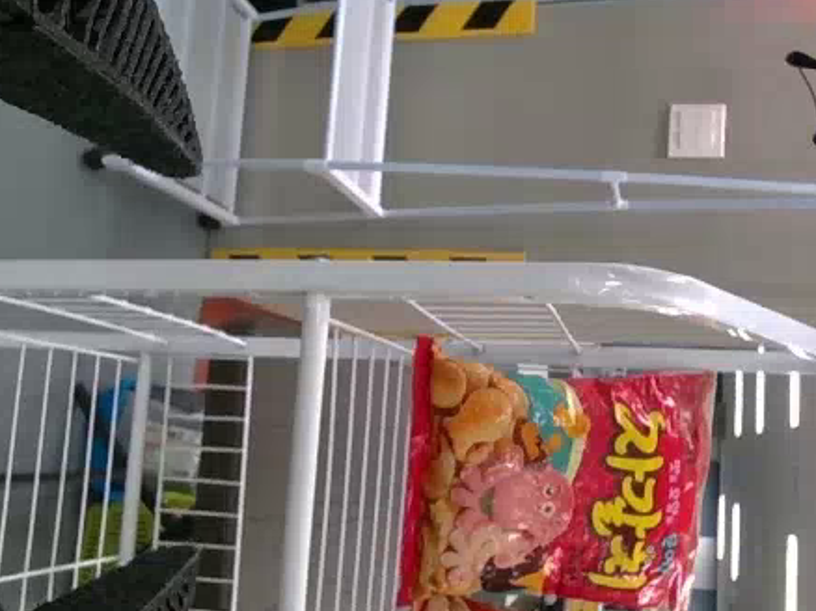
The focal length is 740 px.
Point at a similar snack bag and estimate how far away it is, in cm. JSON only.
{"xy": [557, 487], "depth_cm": 46.7}
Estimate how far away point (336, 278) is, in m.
0.33
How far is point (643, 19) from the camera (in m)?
1.68
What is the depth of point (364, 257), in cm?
169.9
